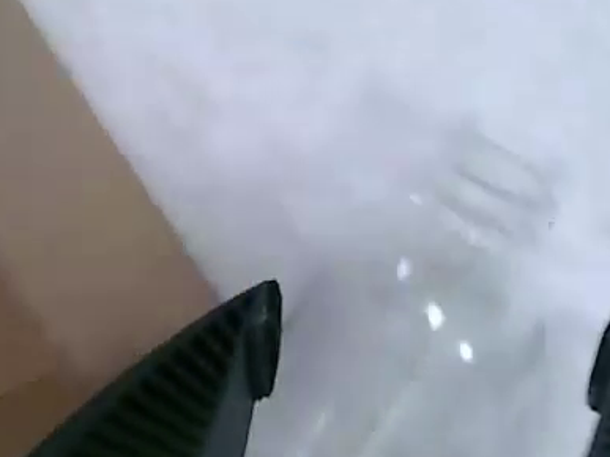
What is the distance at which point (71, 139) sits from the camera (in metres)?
0.143

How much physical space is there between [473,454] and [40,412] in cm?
9.8

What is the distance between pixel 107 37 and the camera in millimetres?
135

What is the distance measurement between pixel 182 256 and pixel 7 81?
0.048 meters

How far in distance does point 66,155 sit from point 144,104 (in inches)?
0.78

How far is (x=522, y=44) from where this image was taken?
12.4cm

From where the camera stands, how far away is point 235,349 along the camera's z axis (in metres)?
0.118

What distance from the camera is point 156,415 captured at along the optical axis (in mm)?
101

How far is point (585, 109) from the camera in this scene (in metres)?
0.127

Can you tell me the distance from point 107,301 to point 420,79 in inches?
3.15

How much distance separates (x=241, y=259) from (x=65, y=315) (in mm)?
42

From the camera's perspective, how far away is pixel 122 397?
10.3 cm

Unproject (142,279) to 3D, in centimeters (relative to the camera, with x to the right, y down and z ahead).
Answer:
(-3.4, 1.1, 15.1)

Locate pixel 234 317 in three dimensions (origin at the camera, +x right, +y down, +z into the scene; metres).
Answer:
(-0.013, 0.016, 0.126)

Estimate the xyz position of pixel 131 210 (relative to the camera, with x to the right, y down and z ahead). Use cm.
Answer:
(-3.5, -0.4, 14.6)

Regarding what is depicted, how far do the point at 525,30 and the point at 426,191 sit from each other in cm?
3.4

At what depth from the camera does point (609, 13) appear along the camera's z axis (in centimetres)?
12.1

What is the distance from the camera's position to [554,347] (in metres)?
0.144
